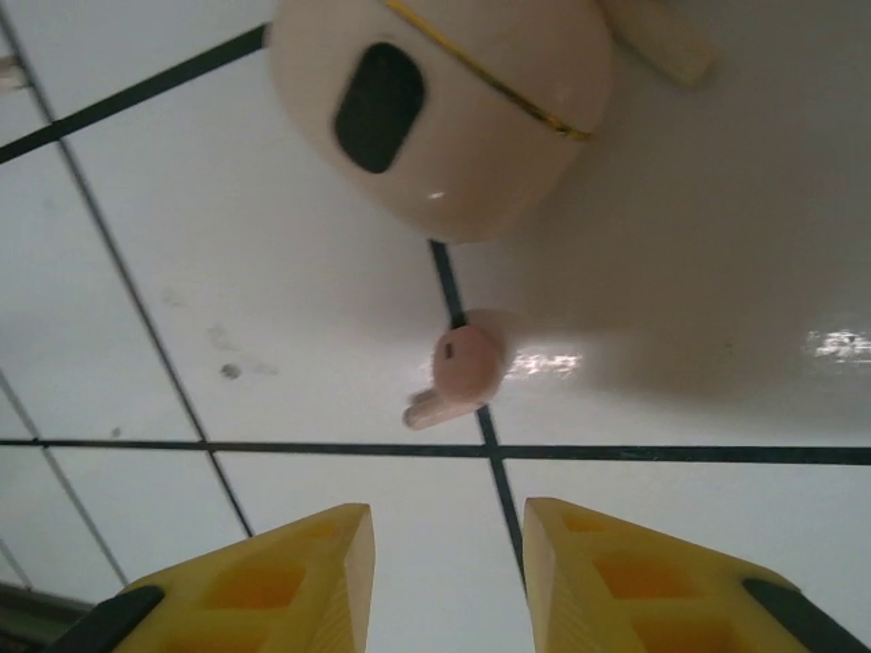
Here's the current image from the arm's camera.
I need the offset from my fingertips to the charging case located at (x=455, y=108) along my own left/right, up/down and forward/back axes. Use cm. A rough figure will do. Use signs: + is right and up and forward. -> +0, +7, +1
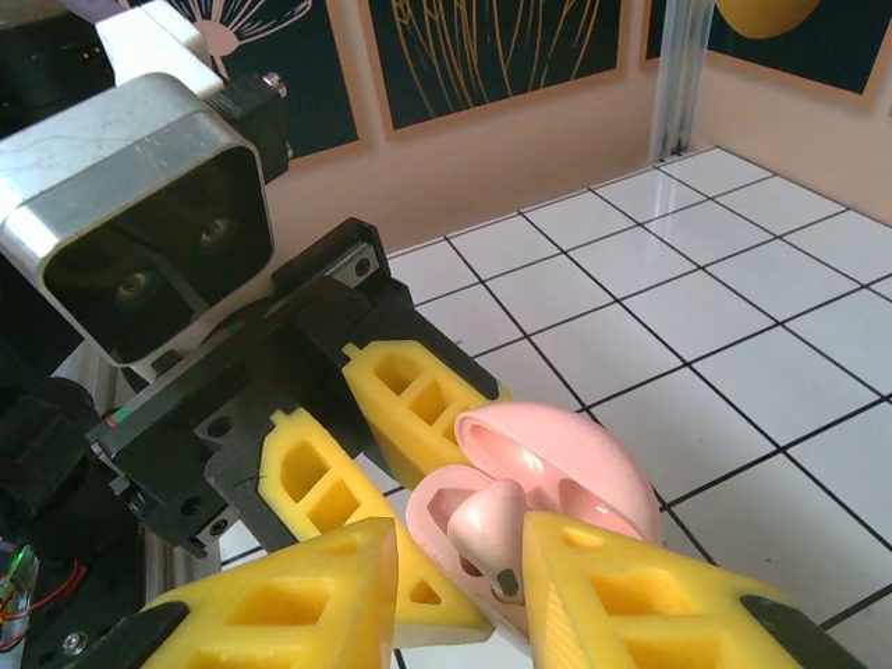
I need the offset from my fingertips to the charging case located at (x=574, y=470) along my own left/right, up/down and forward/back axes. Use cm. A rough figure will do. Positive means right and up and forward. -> +2, +0, +1
